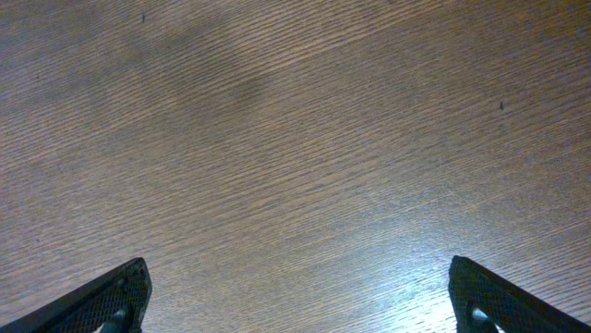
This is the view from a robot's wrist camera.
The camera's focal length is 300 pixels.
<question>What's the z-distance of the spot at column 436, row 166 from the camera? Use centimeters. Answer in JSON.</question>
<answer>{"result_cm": 21.1}</answer>
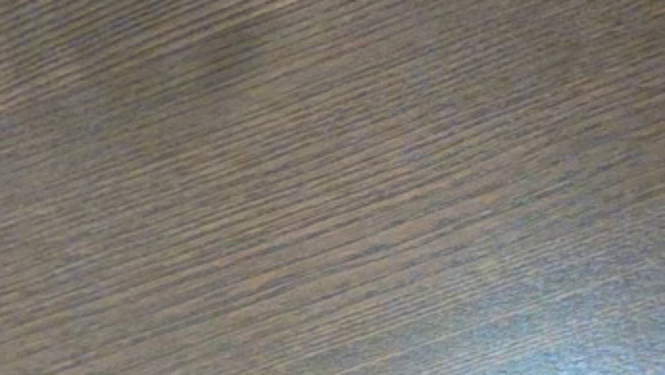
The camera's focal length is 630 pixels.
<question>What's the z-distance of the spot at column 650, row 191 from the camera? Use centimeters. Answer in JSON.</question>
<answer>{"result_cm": 21.3}</answer>
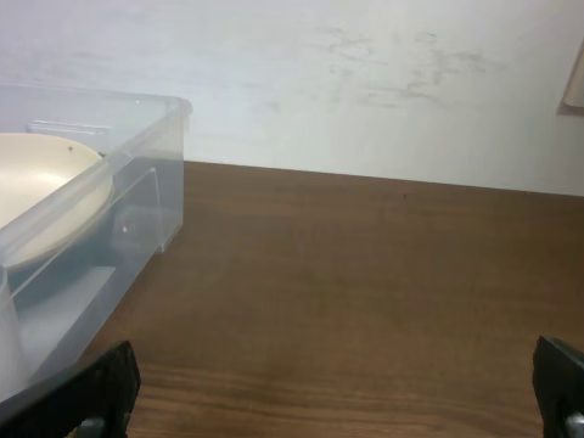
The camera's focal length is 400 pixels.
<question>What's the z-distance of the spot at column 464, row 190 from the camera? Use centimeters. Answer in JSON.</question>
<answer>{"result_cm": 58.8}</answer>
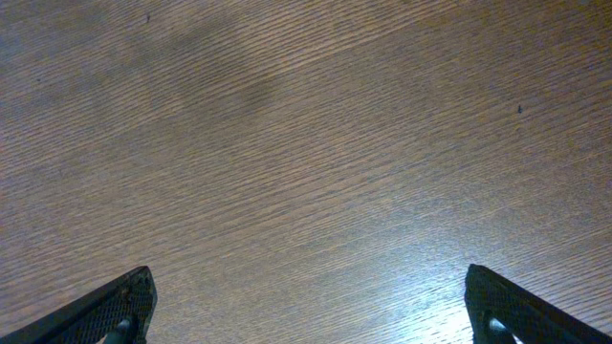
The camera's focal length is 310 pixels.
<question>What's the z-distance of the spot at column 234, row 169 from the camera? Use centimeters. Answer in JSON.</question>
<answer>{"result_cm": 21.3}</answer>
